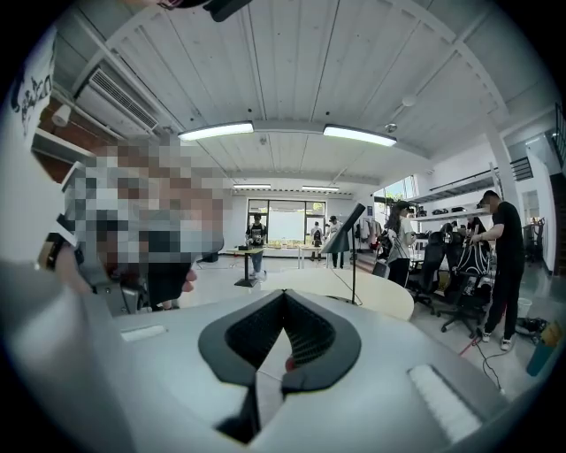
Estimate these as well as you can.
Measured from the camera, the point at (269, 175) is 308.4 centimetres away.
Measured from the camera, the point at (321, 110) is 128.7 centimetres away.
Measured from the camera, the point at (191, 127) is 147.0 centimetres away.
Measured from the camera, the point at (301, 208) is 415.9 centimetres away.
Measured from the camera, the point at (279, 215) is 414.8 centimetres away.
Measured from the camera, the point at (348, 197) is 419.2 centimetres away.
